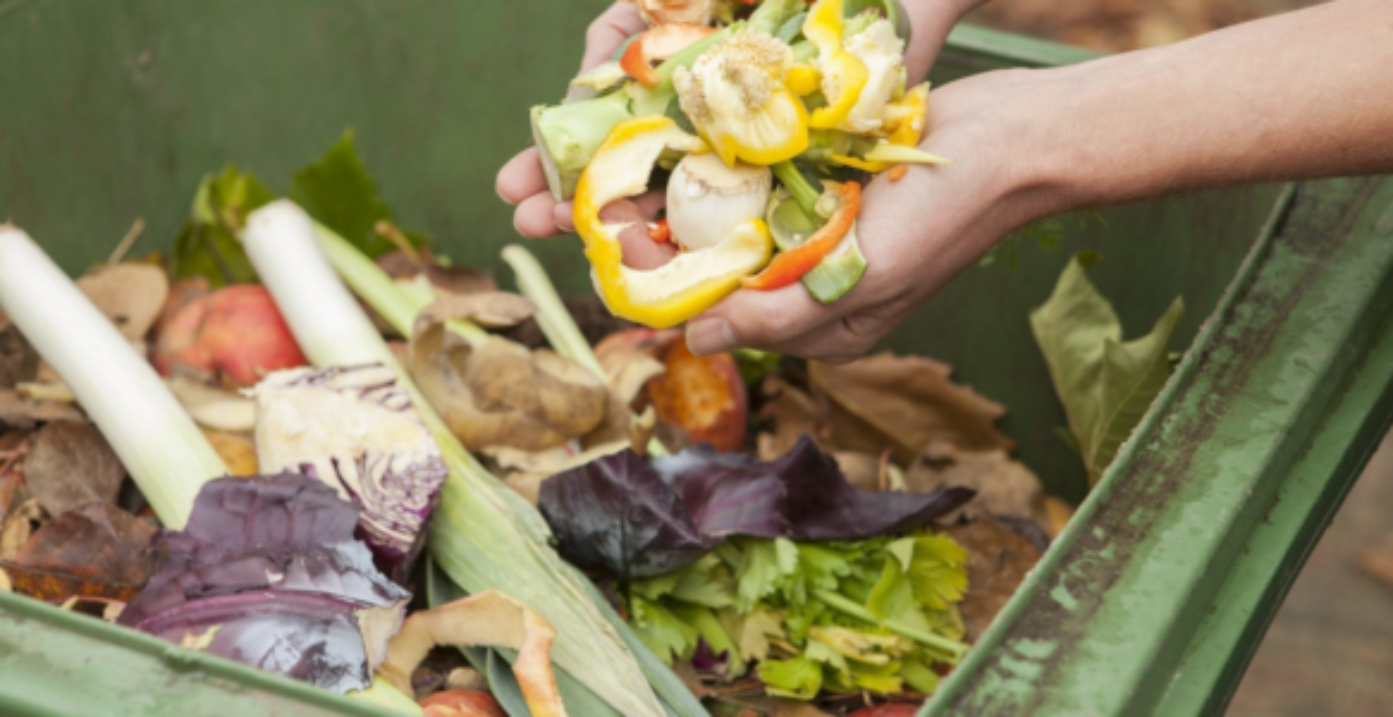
- length estimate for the red cabbage at (715, 505): 19.6 centimeters
- true width of the yellow bell pepper slice at (674, 276): 7.9 centimeters
- estimated depth of the green leafy scrap at (813, 610): 86.6 centimeters
- the fallen leaf at (1100, 364) depth: 95.7 centimeters
